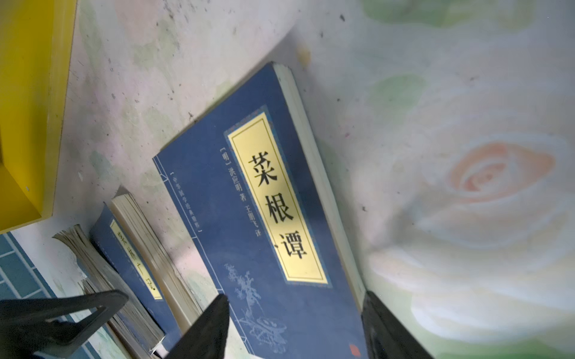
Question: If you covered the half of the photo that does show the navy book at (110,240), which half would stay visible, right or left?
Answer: right

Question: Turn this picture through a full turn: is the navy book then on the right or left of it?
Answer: left

